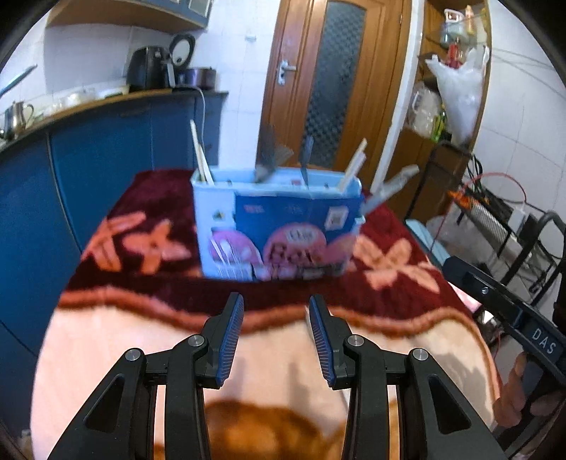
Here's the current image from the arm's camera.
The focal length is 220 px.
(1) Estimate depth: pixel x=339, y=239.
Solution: 9 inches
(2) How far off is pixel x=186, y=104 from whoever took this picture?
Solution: 34 inches
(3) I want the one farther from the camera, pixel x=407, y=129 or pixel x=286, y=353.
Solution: pixel x=407, y=129
